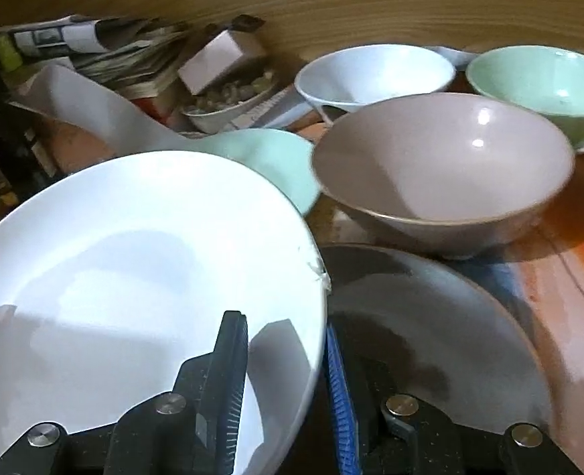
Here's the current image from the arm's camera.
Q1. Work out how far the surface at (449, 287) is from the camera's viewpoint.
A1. About 18.2 centimetres

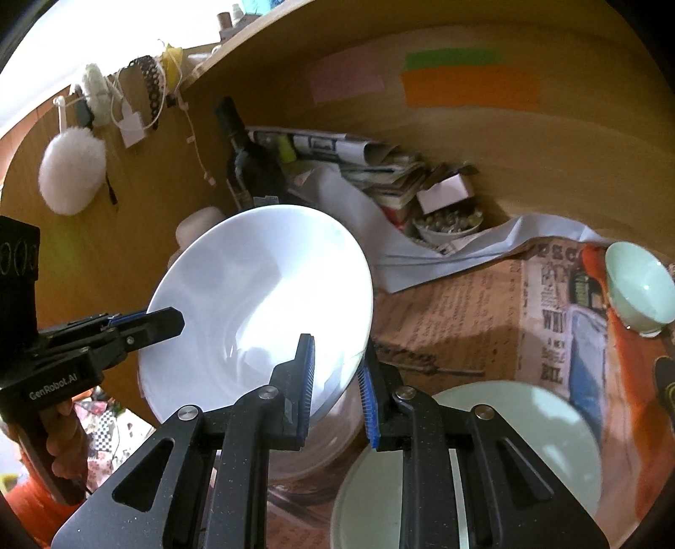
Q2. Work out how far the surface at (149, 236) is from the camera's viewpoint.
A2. About 32.6 centimetres

